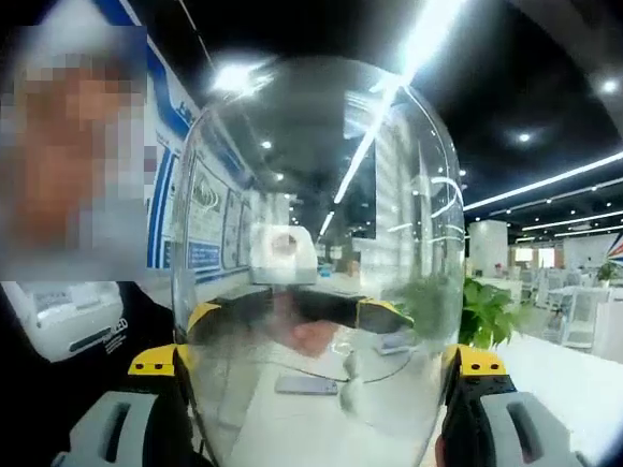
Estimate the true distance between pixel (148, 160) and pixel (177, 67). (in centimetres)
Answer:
94.8 centimetres.
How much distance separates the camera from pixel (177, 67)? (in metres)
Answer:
1.376 metres.
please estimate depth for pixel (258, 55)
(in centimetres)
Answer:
162.5 centimetres.
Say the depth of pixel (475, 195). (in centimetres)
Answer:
351.3 centimetres.
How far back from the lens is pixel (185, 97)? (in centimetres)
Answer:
165.2 centimetres.
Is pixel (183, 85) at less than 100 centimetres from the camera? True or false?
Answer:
False.
